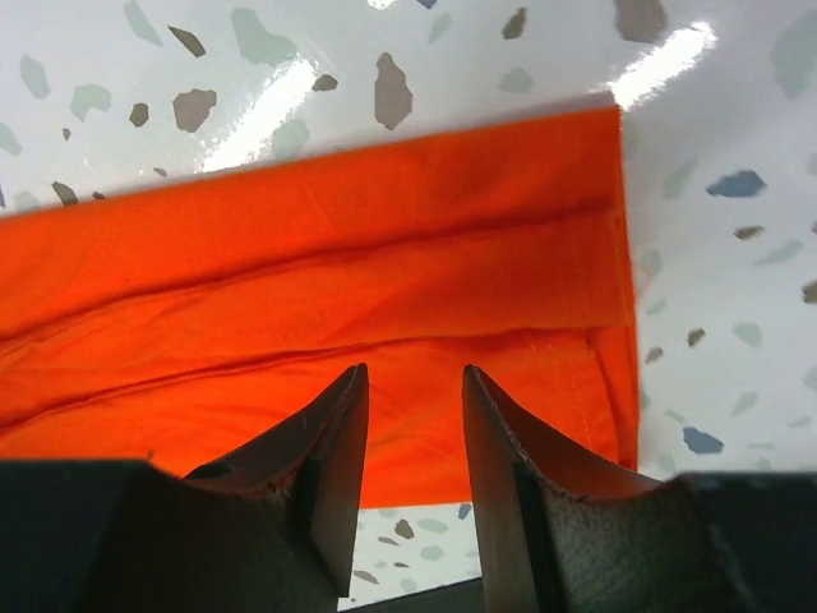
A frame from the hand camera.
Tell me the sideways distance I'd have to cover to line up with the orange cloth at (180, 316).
left by 0.105 m
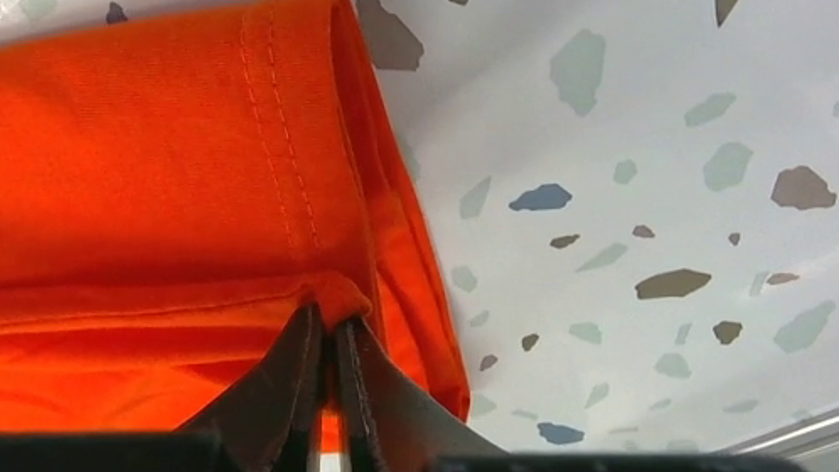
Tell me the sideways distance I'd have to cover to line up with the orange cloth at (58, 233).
left by 0.069 m
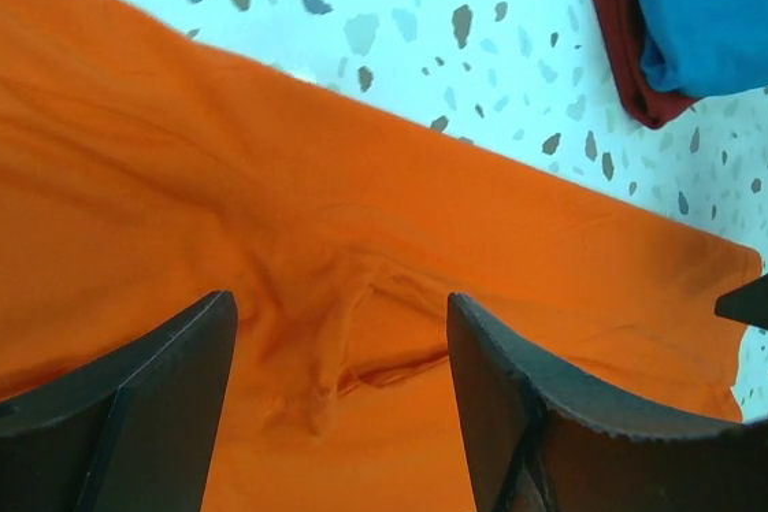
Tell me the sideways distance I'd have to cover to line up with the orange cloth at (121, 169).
left by 0.090 m
